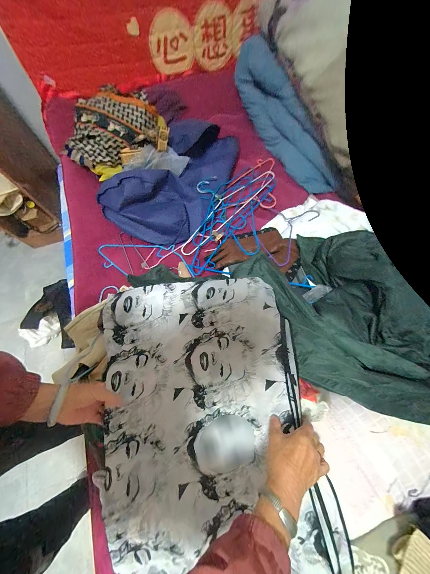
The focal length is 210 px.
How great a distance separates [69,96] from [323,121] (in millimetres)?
1034

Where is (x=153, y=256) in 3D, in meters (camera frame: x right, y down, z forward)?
(-0.216, -0.107, 0.726)

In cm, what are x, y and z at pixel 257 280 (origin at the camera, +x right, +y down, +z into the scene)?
(10.5, -1.6, 51.5)

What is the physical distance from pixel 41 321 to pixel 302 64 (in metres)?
1.465

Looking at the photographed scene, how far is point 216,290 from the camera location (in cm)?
50.0

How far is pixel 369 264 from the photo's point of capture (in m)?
0.443

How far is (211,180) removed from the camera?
78.2cm

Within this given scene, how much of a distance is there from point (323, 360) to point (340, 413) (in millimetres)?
153

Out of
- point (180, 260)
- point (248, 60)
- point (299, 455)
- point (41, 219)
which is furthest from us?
point (41, 219)

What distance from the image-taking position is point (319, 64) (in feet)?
1.850

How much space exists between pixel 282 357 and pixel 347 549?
333mm

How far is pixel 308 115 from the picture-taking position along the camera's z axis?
0.657 m

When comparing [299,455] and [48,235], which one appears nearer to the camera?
[299,455]

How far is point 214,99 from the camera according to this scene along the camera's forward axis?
0.996 meters

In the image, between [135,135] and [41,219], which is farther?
[41,219]

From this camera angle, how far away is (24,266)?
1.216 m

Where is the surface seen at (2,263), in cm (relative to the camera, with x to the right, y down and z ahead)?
(-122.2, -13.5, 117.9)

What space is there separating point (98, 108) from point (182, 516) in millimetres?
1123

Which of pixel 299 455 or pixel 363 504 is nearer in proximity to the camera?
pixel 299 455

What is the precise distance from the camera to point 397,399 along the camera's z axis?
395 millimetres

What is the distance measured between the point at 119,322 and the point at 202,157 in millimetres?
673

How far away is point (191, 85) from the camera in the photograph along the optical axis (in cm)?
97.6

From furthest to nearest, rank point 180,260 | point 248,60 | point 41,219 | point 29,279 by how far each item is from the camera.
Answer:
point 29,279 → point 41,219 → point 248,60 → point 180,260
